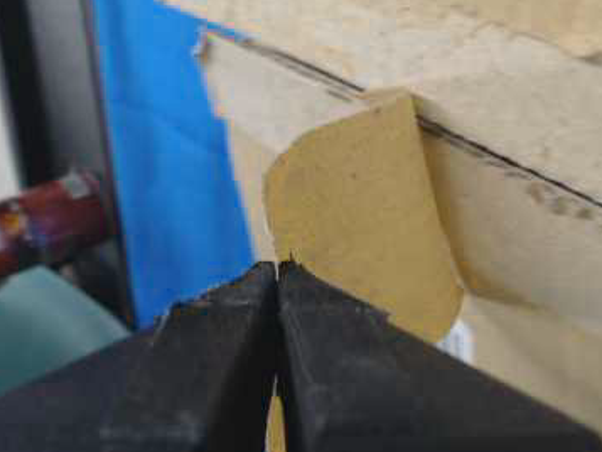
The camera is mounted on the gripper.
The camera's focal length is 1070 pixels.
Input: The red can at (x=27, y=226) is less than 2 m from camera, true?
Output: yes
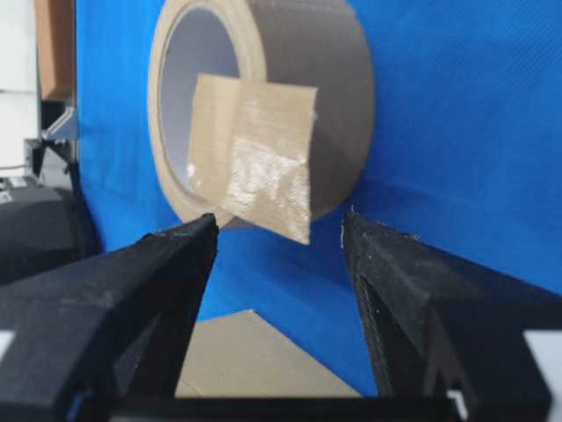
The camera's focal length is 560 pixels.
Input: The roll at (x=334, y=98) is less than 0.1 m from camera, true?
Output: no
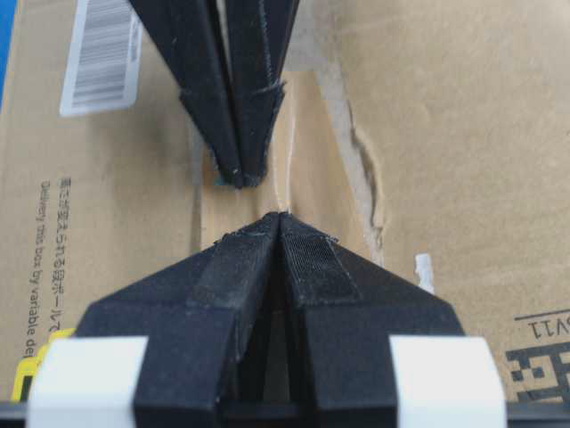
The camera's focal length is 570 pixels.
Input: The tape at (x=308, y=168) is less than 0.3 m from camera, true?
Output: yes
